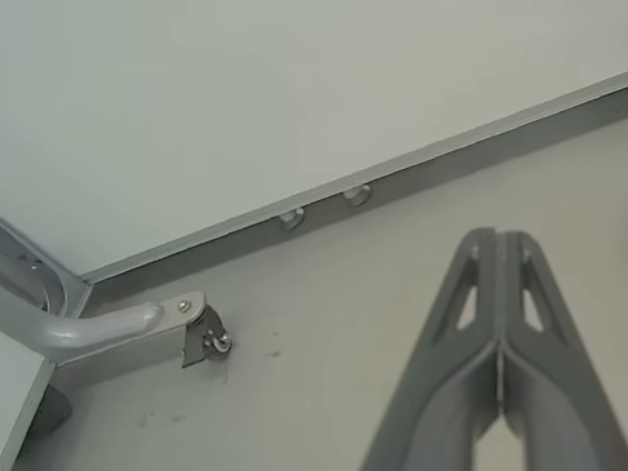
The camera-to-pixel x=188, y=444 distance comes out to 75.4 cm.
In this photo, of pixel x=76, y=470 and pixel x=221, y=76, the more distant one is pixel x=76, y=470.
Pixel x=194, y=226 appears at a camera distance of 86.8 cm.
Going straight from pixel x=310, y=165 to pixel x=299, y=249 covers 13.7 cm.
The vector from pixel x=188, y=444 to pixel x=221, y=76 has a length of 39.9 cm.
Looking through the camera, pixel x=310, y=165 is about 77.8 cm away.
